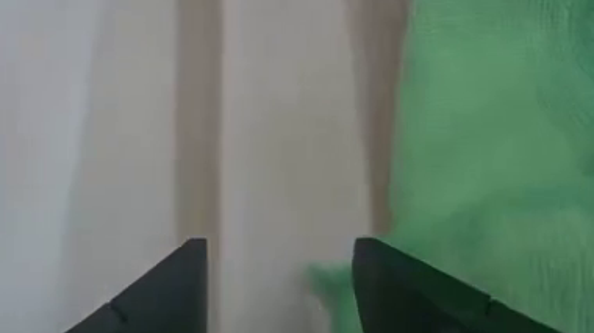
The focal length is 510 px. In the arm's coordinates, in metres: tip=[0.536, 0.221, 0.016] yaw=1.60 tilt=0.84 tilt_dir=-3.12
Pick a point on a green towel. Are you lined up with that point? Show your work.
Green towel: at (563, 157)
Going straight down, the gripper lands at: (272, 287)
Error right in the picture ≈ 0.081 m
Error up in the picture ≈ 0.034 m
Picture right, in the arm's axes = (cos(yaw), sin(yaw)) = (cos(1.60), sin(1.60)) = (-0.029, 1.000)
Picture up, in the arm's axes = (-sin(yaw), cos(yaw)) = (-1.000, -0.029)
Move = error right × picture right + error up × picture up = 0.081 × (-0.029, 1.000) + 0.034 × (-1.000, -0.029) = (-0.036, 0.080) m
New position = tip + move = (0.536, 0.221) + (-0.036, 0.080) = (0.500, 0.301) m
Distance to move = √((-0.036)² + 0.080²) = 0.088 m
Lined up (within 0.02 m)? 0.088 ≥ 0.02, so no
